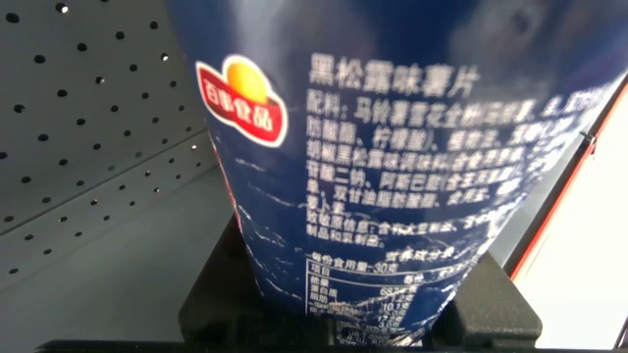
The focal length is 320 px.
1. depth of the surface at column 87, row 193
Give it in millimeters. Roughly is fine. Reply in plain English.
I'd say 263mm.
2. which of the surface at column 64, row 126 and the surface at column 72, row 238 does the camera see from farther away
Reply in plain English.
Probably the surface at column 72, row 238.
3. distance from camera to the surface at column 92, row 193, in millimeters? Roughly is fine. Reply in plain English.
The depth is 267mm.
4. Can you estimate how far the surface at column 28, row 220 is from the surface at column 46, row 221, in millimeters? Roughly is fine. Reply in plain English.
Estimated: 11mm.
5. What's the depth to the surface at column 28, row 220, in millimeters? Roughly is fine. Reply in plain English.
It's about 244mm away.
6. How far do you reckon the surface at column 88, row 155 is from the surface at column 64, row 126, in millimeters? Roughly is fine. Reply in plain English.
That's roughly 29mm.
